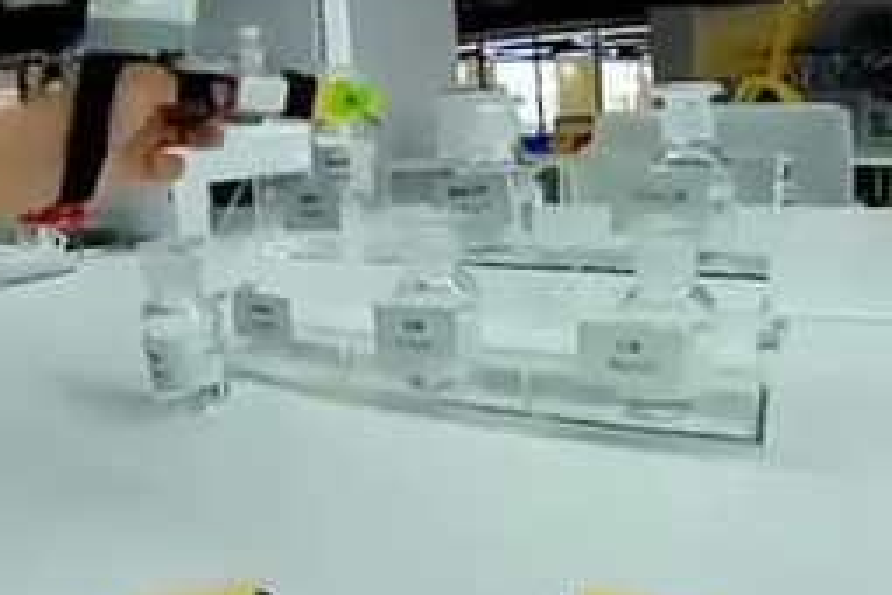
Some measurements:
the bottle seen at 428,320 breadth (centimeters) = 4.7
the bottle seen at 428,320 long side (centimeters) = 9.0
estimated depth of the bottle seen at 428,320 (centimeters) = 37.1
